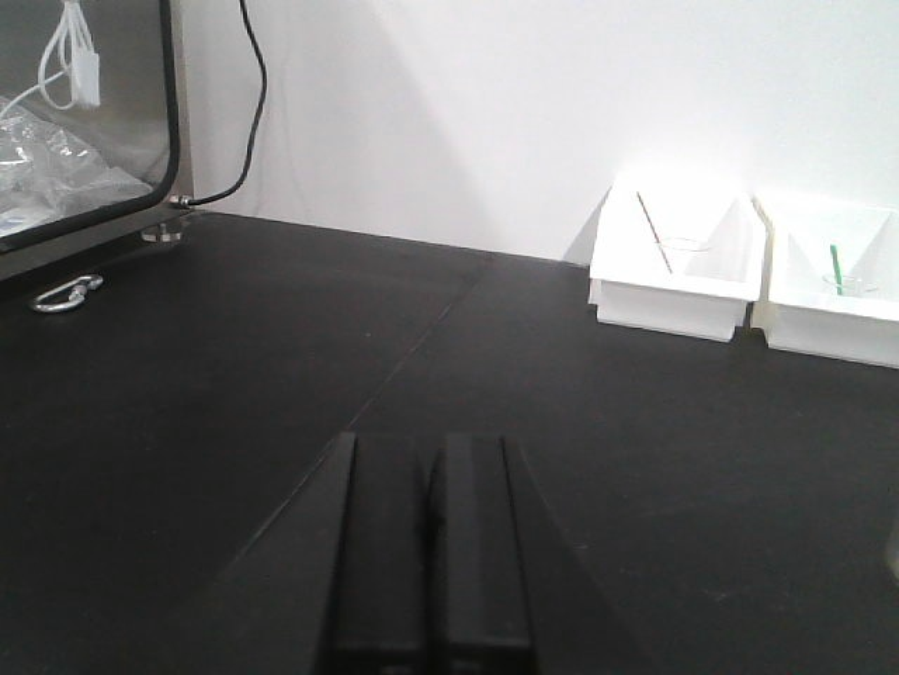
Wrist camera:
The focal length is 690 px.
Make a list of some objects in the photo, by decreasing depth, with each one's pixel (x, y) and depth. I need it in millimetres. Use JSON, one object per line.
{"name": "white plastic bin", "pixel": [674, 253], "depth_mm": 826}
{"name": "white plastic bin", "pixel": [833, 281], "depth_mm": 810}
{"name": "clear plastic bag", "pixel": [48, 173], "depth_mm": 732}
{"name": "metal carabiner", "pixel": [76, 290], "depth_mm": 690}

